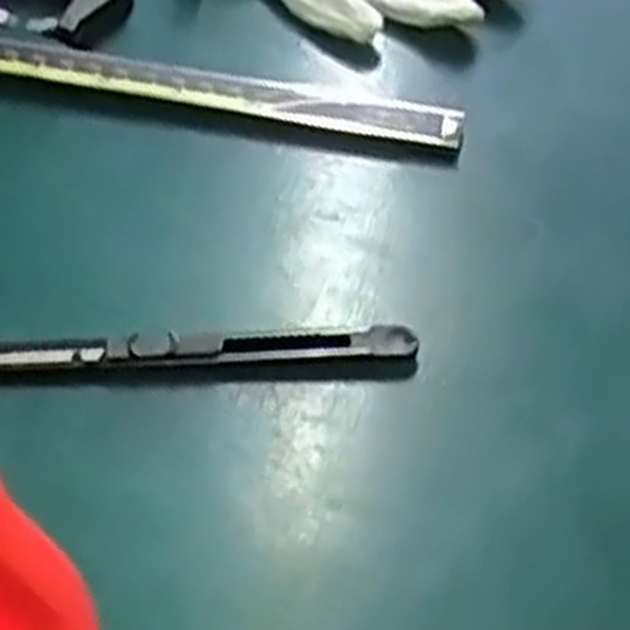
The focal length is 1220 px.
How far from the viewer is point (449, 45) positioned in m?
0.433

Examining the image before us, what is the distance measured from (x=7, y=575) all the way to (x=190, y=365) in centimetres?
10.1

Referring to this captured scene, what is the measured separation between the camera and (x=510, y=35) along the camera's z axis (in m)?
0.441

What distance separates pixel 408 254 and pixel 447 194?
2.6 centimetres

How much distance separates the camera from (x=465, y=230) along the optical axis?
1.243 ft

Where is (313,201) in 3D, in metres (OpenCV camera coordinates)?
(-0.001, -0.037, 0.394)

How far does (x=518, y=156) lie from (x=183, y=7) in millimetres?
141

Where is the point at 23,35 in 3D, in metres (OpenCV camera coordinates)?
(-0.099, -0.095, 0.418)

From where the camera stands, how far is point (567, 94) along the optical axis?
44.3 cm

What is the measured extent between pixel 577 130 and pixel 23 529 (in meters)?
0.243

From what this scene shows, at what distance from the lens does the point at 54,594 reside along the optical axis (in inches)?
10.38

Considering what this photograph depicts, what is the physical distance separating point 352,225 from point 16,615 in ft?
0.562

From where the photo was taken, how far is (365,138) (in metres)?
0.400

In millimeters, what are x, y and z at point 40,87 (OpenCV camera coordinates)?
(-92, -77, 413)

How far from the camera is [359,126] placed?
401 mm

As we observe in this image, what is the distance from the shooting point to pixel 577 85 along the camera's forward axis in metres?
0.450

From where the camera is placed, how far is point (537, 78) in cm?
44.4
